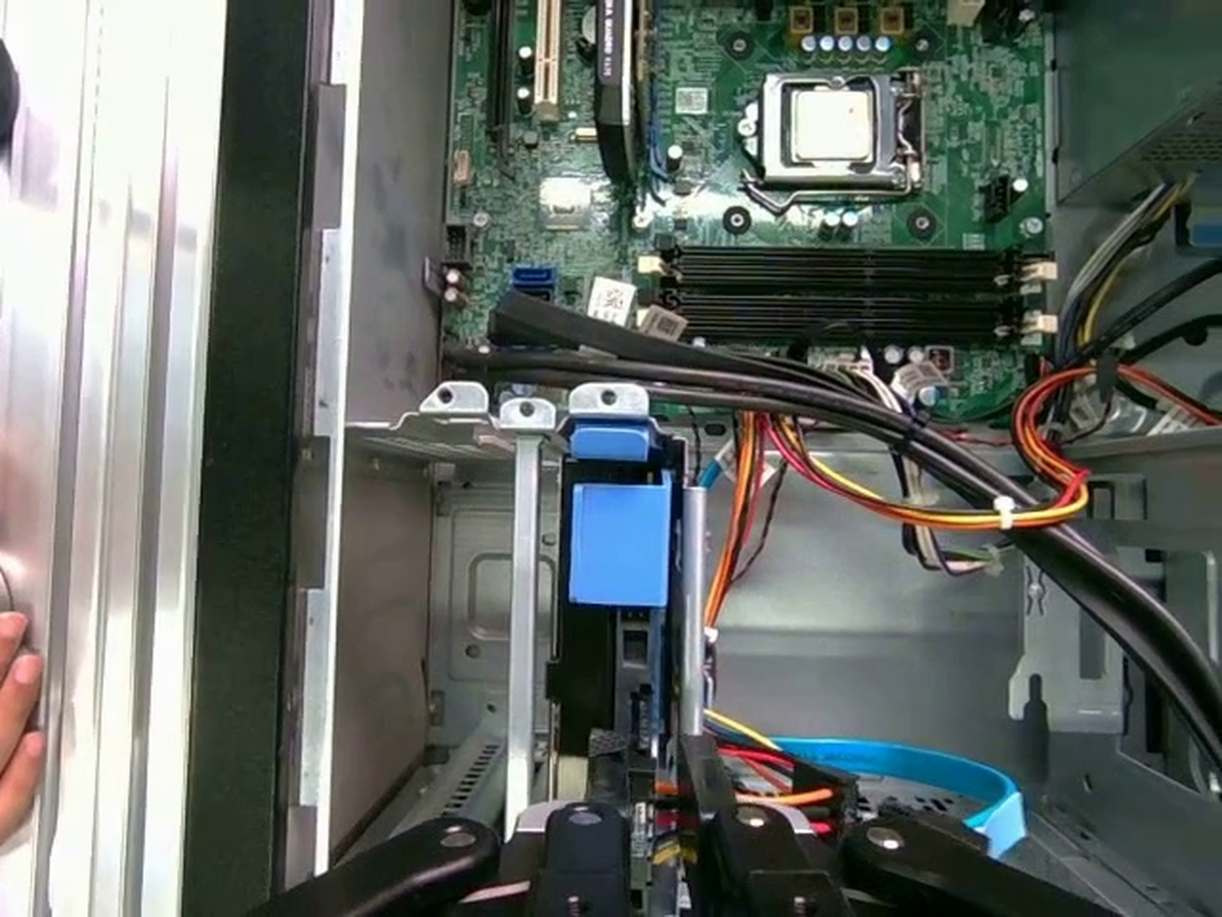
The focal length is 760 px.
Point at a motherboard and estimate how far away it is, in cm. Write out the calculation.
Pixel: (808, 180)
Edge pixels: (447, 210), (1045, 210)
Size in the image = 1045 - 447 = 598 px
Physical size ≈ 24.4 cm
Distance = focal length × physical size / size in the image = 760 × 24.4 / 598 = 31.0 cm
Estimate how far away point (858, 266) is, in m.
0.300
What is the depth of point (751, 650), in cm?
31.4
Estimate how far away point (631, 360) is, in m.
0.238
